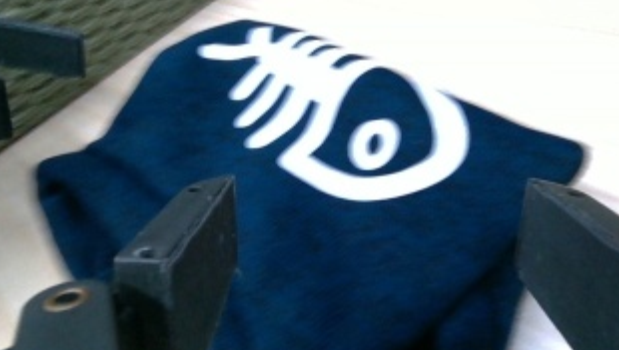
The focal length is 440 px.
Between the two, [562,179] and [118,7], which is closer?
[562,179]

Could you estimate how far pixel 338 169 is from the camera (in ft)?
0.573

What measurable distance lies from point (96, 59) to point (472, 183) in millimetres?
316

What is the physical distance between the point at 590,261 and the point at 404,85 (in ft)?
0.374

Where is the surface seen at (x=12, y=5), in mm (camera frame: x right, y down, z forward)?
(-197, -113, 299)

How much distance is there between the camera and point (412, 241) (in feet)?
0.478

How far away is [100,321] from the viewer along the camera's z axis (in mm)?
60

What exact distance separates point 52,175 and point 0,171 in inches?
5.72

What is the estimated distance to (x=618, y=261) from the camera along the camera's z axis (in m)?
0.066

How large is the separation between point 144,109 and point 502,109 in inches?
7.35

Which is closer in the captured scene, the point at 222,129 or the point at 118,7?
the point at 222,129

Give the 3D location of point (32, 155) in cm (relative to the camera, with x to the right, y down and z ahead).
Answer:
(-19.4, -1.4, 31.5)

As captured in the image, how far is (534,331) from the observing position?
154mm

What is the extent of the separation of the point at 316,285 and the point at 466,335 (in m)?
0.051

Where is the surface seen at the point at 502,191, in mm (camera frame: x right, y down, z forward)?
(64, 5, 140)

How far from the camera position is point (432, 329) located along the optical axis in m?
0.134

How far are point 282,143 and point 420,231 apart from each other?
76 mm

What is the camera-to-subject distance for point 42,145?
32.0 cm

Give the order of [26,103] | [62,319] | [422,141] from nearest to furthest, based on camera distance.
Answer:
[62,319] < [422,141] < [26,103]

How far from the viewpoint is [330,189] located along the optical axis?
171mm

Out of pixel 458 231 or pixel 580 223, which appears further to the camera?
pixel 458 231

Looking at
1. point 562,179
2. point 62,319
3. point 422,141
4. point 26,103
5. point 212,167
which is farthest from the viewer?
point 26,103

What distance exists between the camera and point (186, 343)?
72 mm
